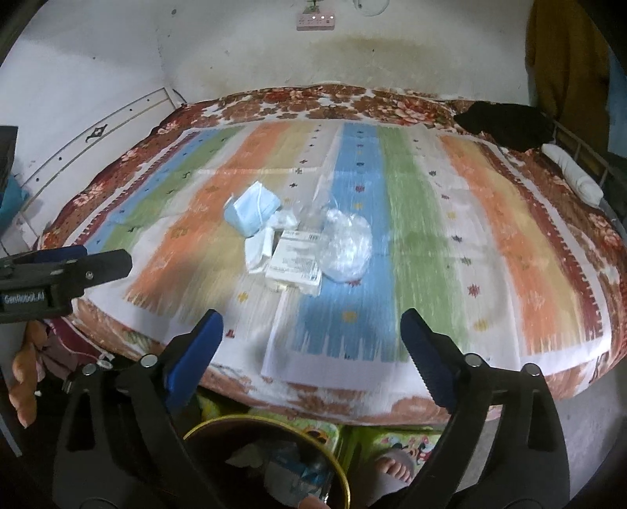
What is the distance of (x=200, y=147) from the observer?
76.5cm

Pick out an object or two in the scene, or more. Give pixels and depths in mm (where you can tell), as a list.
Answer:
- gold-rimmed bin [267, 462]
- white roll [576, 176]
- white printed box [296, 266]: 317 mm
- crumpled clear plastic bag [347, 247]
- black cloth [506, 125]
- bed [510, 243]: 353 mm

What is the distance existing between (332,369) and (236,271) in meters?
0.202

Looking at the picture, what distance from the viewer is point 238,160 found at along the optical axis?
2.097 feet

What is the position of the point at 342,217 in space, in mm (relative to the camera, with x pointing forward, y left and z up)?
(320, -42, 41)

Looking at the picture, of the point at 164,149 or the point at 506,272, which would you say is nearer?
the point at 506,272

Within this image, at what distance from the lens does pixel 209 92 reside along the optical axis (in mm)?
1129

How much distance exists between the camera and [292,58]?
94.1 cm

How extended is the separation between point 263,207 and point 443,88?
114.4cm

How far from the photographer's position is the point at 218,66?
1.002 m

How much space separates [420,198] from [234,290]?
0.400 m

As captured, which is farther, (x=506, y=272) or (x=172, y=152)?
(x=172, y=152)

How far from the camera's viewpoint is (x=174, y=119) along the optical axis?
41.33 inches

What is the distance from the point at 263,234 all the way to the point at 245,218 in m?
0.049

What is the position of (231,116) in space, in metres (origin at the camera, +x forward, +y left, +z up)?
(0.968, 0.374, 0.614)

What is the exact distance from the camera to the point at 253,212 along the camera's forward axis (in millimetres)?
392

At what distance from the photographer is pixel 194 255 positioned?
386 millimetres

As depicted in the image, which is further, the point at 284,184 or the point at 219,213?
the point at 284,184
